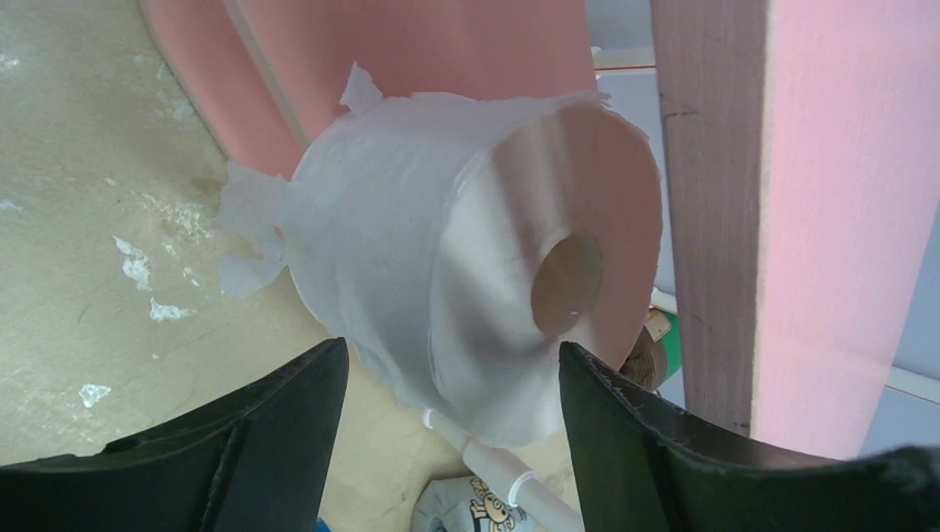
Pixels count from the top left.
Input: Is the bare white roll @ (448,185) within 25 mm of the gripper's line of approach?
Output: no
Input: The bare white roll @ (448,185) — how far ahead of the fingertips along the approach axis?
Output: Still 1.0 cm.
